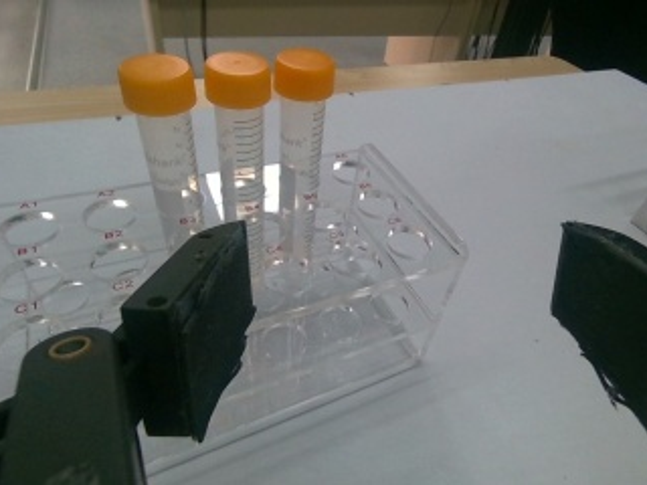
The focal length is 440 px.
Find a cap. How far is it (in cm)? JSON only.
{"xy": [237, 75], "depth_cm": 13.4}
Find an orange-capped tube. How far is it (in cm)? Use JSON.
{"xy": [154, 75], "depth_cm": 12.6}
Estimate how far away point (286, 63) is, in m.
0.14
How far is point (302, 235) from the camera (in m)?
0.16
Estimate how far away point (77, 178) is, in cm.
27.2
